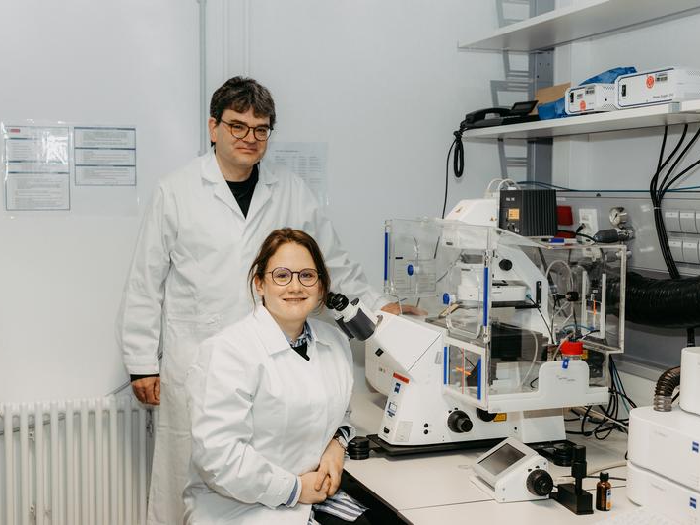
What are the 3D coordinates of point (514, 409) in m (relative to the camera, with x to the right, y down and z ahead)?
(0.42, 0.38, 2.10)

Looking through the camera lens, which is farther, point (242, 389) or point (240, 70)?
point (240, 70)

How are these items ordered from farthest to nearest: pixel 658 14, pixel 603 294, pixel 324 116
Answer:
pixel 324 116
pixel 658 14
pixel 603 294

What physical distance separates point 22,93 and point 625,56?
2059 mm

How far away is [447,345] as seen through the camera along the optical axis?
2.26m

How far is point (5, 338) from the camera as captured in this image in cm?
275

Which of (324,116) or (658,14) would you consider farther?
(324,116)

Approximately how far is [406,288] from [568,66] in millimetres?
1199

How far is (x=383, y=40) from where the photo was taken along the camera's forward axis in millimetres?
3106

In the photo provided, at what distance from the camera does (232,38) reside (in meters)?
2.90

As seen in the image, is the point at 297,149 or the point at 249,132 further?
the point at 297,149

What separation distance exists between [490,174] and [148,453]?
1.69 metres

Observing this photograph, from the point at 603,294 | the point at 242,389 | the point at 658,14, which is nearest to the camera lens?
the point at 242,389

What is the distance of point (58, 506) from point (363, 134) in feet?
5.58

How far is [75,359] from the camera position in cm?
283

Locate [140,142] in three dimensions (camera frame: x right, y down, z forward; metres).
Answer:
(-0.73, -0.42, 2.84)

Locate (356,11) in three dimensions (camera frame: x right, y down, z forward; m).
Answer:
(0.03, -0.94, 3.06)

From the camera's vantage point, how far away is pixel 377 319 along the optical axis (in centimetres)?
236

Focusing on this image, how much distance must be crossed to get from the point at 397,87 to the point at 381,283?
2.47 ft

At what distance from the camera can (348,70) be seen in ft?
10.1

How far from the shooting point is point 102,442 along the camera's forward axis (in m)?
2.81

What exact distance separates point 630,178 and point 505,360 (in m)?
1.06

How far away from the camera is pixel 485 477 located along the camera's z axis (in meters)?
2.01
